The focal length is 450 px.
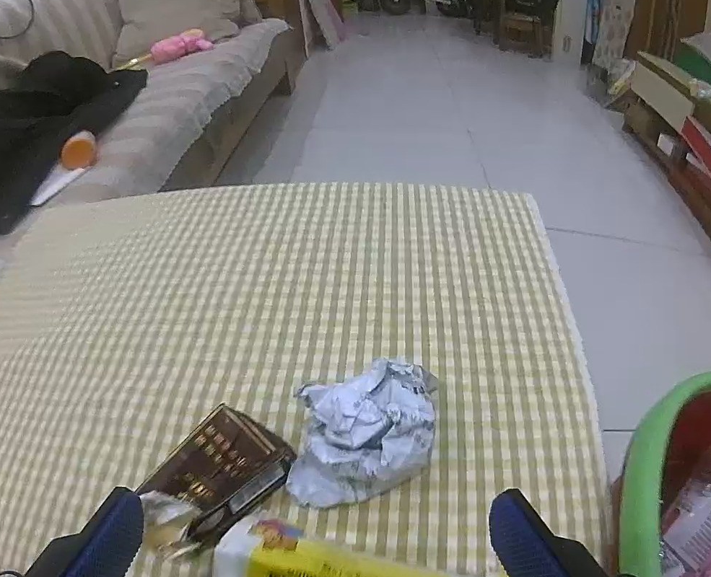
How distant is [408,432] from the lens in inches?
7.27

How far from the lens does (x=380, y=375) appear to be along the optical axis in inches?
8.05

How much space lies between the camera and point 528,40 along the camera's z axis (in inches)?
99.71

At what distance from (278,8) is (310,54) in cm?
86.9

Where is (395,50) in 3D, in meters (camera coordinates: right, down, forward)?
(0.276, -1.509, 2.500)

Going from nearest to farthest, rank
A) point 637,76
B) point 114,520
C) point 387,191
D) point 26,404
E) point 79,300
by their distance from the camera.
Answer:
point 114,520 < point 26,404 < point 79,300 < point 387,191 < point 637,76

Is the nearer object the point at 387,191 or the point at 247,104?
the point at 387,191

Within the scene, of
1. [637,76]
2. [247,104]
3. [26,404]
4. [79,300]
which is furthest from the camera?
[637,76]

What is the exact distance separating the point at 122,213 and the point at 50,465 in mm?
279

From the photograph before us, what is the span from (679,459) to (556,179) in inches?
48.28

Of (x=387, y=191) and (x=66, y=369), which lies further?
(x=387, y=191)

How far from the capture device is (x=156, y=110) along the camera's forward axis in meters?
0.815

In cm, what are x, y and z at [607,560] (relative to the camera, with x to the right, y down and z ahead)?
(13.4, 12.9, 16.8)

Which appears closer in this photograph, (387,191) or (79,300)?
(79,300)

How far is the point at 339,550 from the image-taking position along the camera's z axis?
0.161m

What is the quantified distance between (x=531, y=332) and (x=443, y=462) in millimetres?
113

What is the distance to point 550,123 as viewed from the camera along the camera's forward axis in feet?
5.431

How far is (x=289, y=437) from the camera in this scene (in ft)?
0.744

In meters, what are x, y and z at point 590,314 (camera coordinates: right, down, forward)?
(0.519, 0.037, 0.888)

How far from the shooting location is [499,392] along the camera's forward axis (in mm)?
246

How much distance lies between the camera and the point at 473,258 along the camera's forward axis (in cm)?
33.1

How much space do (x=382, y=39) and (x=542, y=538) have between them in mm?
3234

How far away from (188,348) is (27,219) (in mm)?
512
